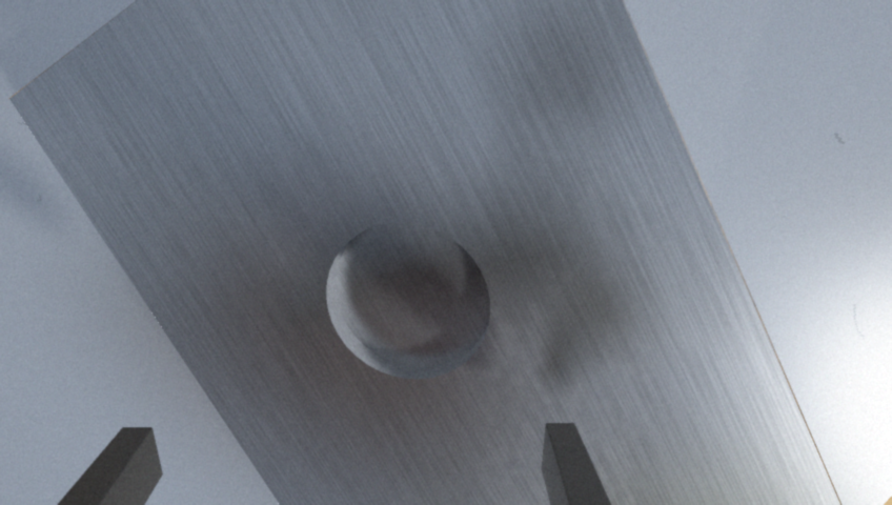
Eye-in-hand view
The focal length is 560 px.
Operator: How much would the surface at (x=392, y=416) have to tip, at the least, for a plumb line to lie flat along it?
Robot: approx. 90°
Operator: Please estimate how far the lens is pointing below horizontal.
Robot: approx. 69°
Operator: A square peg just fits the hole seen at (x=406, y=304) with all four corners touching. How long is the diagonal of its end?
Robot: approx. 5 cm
